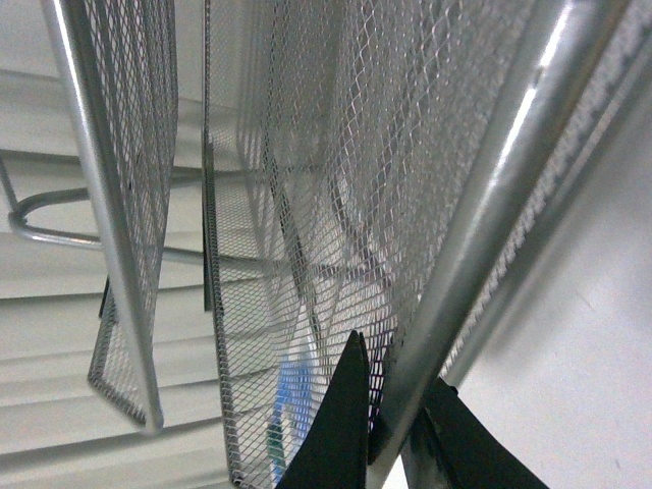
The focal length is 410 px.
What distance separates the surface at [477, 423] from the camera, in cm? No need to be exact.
Approx. 7 cm.
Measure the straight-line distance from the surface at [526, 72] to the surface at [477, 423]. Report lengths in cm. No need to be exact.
Approx. 6 cm.
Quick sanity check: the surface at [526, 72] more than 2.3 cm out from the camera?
Yes.
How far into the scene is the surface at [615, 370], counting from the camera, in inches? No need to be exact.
Approx. 6 in.
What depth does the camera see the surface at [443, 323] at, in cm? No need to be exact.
Approx. 7 cm.
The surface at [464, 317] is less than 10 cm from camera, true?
Yes.
